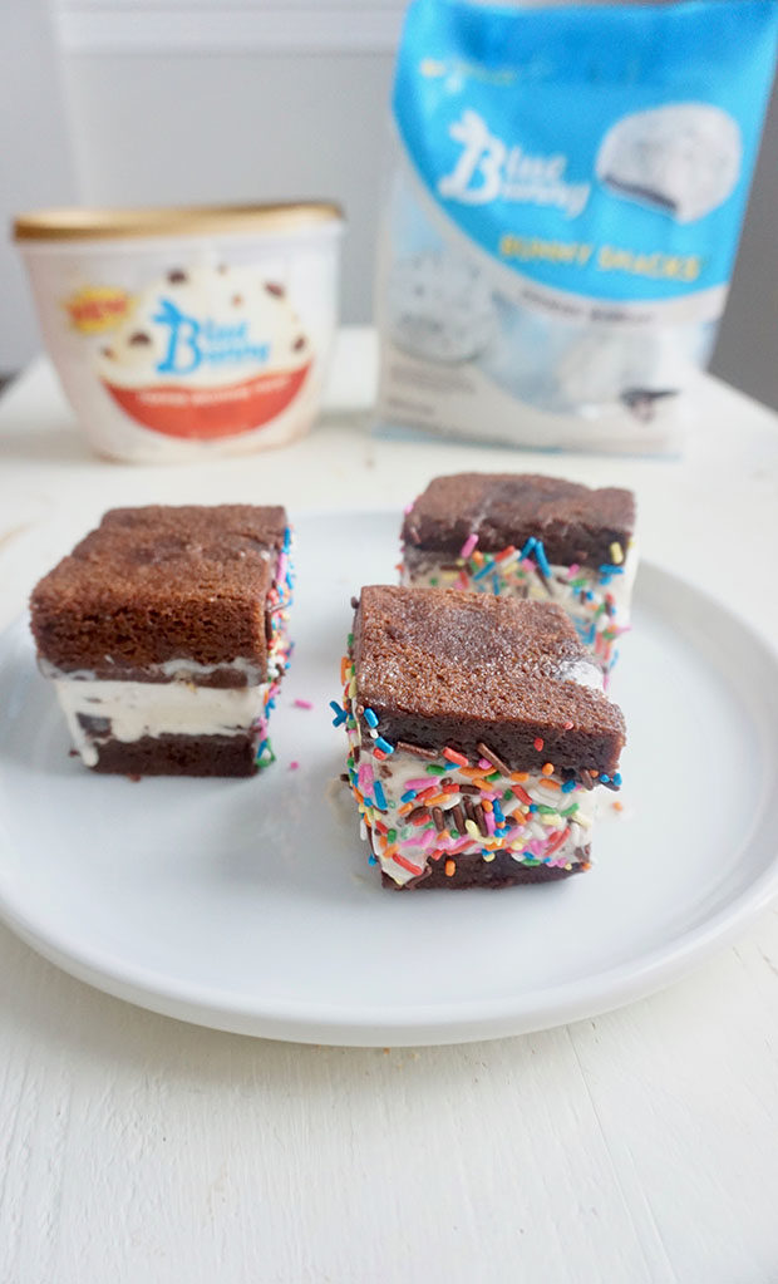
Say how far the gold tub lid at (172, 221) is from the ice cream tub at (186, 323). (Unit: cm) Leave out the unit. 4.7
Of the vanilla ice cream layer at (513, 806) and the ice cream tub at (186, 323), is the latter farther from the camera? yes
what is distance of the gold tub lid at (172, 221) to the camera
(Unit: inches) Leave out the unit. 23.1
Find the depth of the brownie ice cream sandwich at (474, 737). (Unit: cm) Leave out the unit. 34.7
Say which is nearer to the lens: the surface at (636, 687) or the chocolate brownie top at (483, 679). chocolate brownie top at (483, 679)
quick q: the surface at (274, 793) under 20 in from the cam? yes
